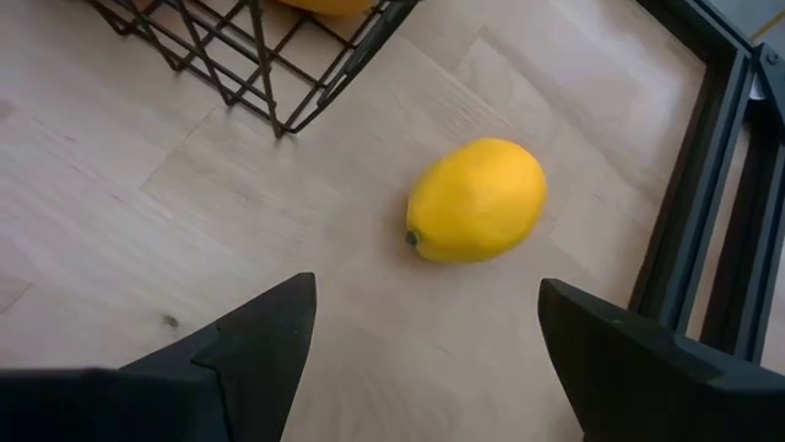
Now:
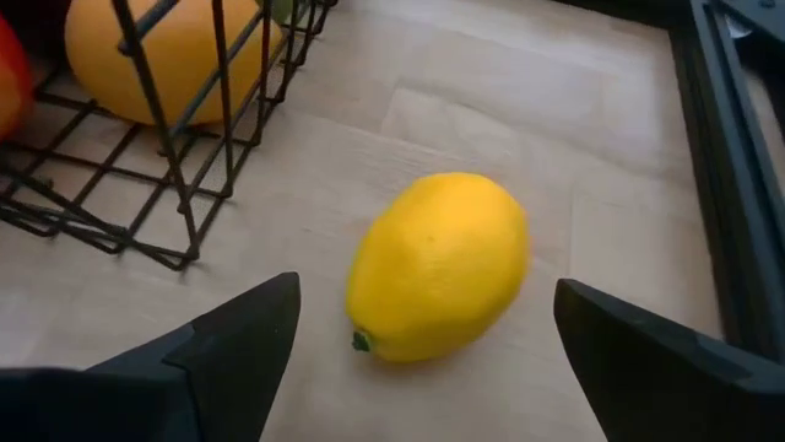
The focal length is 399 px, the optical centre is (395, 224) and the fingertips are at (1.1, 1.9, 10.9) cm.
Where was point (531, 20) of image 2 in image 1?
[604, 9]
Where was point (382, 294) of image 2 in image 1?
[440, 213]
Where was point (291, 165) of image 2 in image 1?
[377, 75]
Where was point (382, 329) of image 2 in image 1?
[432, 235]
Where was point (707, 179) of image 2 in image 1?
[671, 203]
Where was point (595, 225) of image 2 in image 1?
[580, 209]
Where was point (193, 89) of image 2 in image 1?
out of view
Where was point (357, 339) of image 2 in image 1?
[410, 235]
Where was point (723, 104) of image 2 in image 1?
[712, 150]
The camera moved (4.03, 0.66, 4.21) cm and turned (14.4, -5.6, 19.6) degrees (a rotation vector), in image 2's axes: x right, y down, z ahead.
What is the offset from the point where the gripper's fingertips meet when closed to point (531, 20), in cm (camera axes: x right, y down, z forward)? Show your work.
In image 1: (604, 9)
Lens distortion: small
Corrected for the turn = (604, 9) rotated by (-14.4, 5.6, -19.6) degrees = (564, 59)
Disparity in y = 59 − 20 = 39 px
Pixels from centre = 59 − 224 = -165 px
Depth = (focal length × move down − pixels from centre × move ahead) / disparity = (399 × 0.66 − (-165) × 4.21) / 39 = (263.34 − (-694.65)) / 39 = 957.99 / 39 = 24.6 cm
Right of the camera ≈ 8.5 cm
Down from the camera ≈ -12.7 cm
Offset = (right, down, depth) − fingertips = (8.5, -12.7, 24.6) − (1.1, 1.9, 10.9) = (7.4, -14.6, 13.7) cm
Between the fingers? no
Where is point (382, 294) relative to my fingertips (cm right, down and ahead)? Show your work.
In image 1: (440, 213)
Lens distortion: small
Corrected for the turn = (440, 213) rotated by (-14.4, 5.6, -19.6) degrees = (492, 291)
Disparity in x = 492 − 382 = 110 px
Pixels from centre = 492 − 395 = 97 px
Depth = (focal length × move right − pixels from centre × move ahead) / disparity = (399 × 4.03 − 97 × 4.21) / 110 = (1607.97 − 408.37) / 110 = 1199.6 / 110 = 10.9 cm
Right of the camera = (x − centre x) × depth / focal length = (382 − 395) × 10.9 / 399 = -0.4 cm
Down from the camera = (y − centre y) × depth / focal length = (294 − 224) × 10.9 / 399 = 1.9 cm
Offset = (right, down, depth) − fingertips = (-0.4, 1.9, 10.9) − (1.1, 1.9, 10.9) = (-1.5, 0.0, 0.0) cm
Between the fingers? yes
